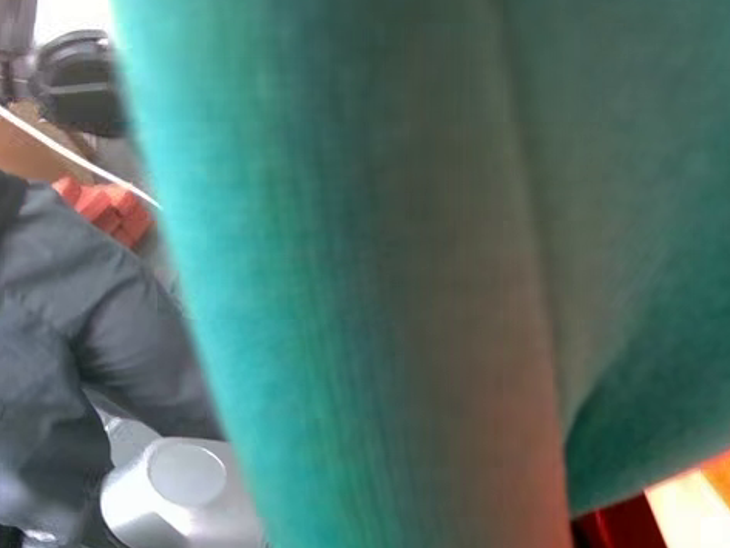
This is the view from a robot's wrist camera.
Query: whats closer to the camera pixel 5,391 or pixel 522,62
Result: pixel 522,62
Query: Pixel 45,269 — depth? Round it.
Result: 26 inches
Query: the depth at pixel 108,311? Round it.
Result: 28 inches
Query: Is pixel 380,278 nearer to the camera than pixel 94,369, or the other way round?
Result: pixel 380,278
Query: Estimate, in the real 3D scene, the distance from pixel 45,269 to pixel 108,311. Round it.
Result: 3 inches
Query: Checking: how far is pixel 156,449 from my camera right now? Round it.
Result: 16 inches
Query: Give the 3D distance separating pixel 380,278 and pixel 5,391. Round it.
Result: 27 inches
